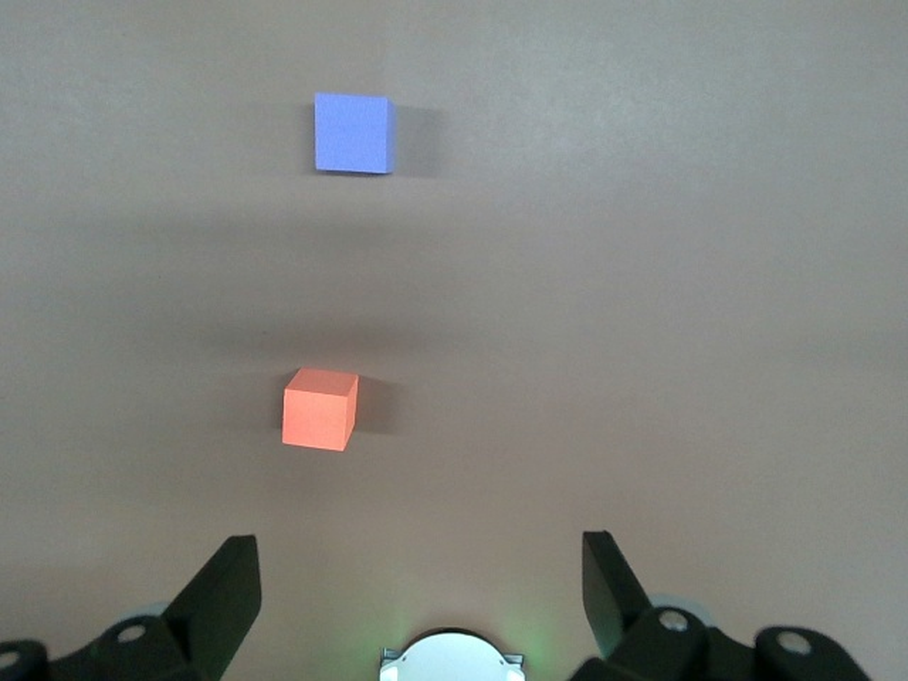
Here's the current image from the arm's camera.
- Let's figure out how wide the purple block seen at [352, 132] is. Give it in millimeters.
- Approximately 65 millimeters
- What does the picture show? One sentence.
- A blue block and an orange block sit on a plain greyish surface, with black gripper fingers and a pale rounded part at the bottom edge.
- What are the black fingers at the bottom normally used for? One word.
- Gripping
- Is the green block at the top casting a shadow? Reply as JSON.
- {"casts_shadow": true, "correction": "The block at the top is blue, not green."}
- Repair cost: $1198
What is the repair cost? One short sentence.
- The repair cost is $1198.
